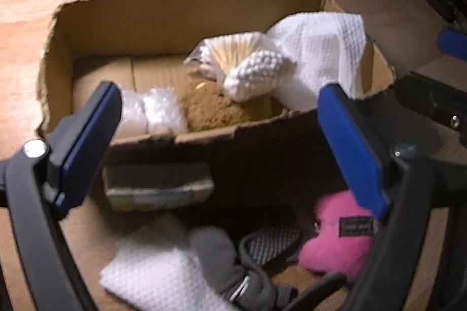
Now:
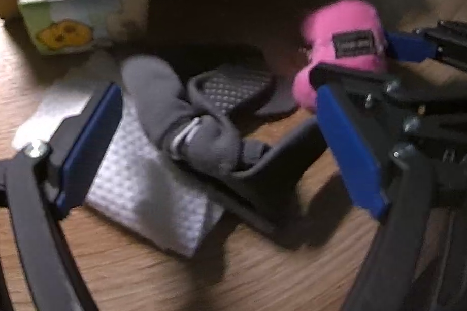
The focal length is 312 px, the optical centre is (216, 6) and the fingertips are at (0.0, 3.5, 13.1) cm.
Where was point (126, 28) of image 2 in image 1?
[192, 203]
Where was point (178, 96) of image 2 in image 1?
[235, 262]
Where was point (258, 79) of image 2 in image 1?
[289, 236]
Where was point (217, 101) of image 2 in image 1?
[259, 256]
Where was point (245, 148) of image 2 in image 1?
[279, 296]
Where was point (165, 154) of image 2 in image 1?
[223, 298]
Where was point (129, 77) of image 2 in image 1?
[196, 246]
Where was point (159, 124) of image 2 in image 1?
[221, 284]
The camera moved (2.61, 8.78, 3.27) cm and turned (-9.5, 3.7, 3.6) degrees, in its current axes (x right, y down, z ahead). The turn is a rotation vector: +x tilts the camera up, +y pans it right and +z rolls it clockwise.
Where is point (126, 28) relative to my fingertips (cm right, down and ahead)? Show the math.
Match in image 1: (192, 203)
Lens distortion: too large to triangulate
Depth ≈ 15.8 cm
Right of the camera = (x - centre x) × depth / focal length = (126 - 216) × 15.8 / 312 = -4.6 cm
Down from the camera = (y - centre y) × depth / focal length = (28 - 6) × 15.8 / 312 = 1.1 cm
From the fingertips = (right, down, depth) - fingertips = (-4.6, 1.1, 15.8) - (0.0, 3.5, 13.1) = (-4.6, -2.4, 2.7) cm
Would closing now pinch that exact spot? no
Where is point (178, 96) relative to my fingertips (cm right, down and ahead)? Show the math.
Match in image 1: (235, 262)
Lens distortion: too large to triangulate
Depth ≈ 13.1 cm
Right of the camera = (x - centre x) × depth / focal length = (178 - 216) × 13.1 / 312 = -1.6 cm
Down from the camera = (y - centre y) × depth / focal length = (96 - 6) × 13.1 / 312 = 3.8 cm
From the fingertips = (right, down, depth) - fingertips = (-1.6, 3.8, 13.1) - (0.0, 3.5, 13.1) = (-1.6, 0.3, 0.0) cm
Would closing now pinch that exact spot? yes
